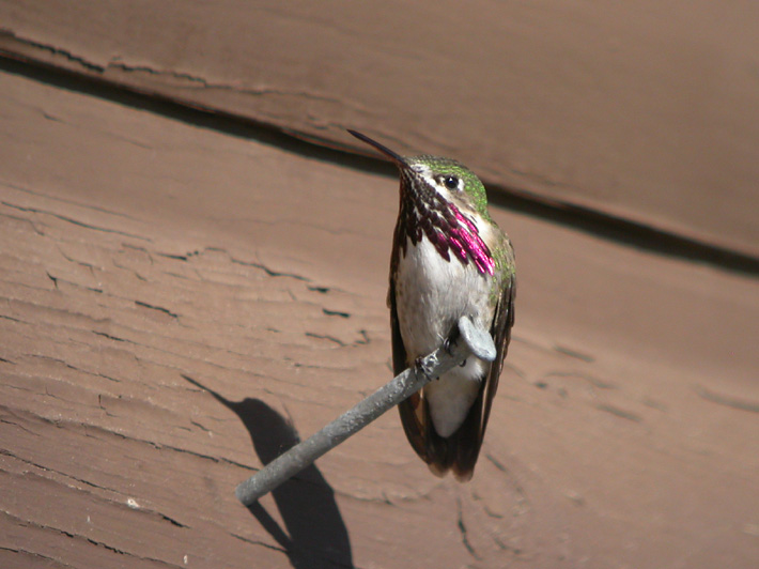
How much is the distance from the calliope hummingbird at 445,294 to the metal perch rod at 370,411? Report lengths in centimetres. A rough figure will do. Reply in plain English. The segment joining the calliope hummingbird at 445,294 and the metal perch rod at 370,411 has a length of 4 cm.
